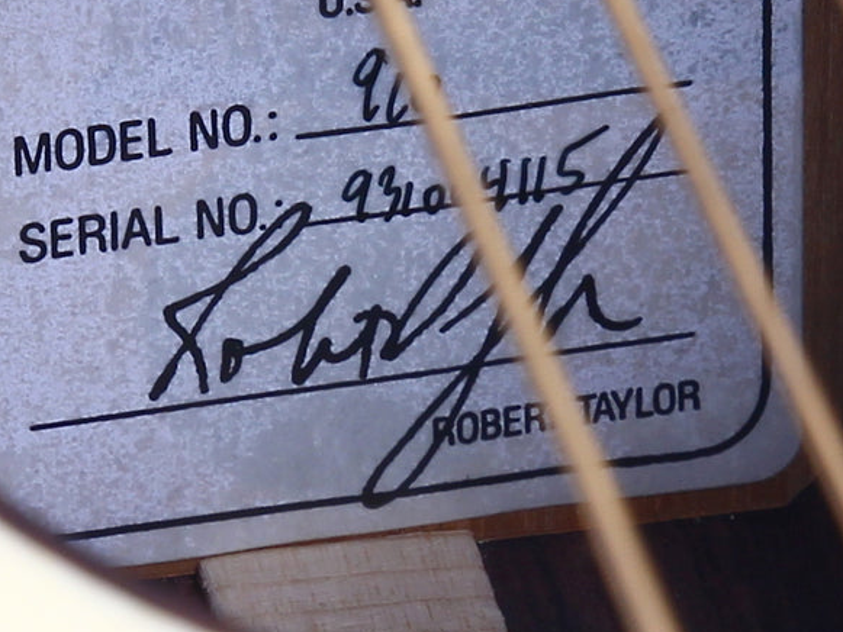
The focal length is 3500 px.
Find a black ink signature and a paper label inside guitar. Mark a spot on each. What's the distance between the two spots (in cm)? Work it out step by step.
Black ink signature: pixel (411, 318), depth ≈ 22.1 cm
Paper label inside guitar: pixel (311, 206), depth ≈ 21.7 cm
Offset across the image ≈ 1.0 cm
Depth offset = 22.1 - 21.7 = 0.4 cm
Total distance = √(offset across the image² + depth offset²) = √(1.0² + 0.4²) = 1.1 cm
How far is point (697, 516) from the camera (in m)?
0.229
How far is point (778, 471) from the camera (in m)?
0.230
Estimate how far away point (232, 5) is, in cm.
21.2
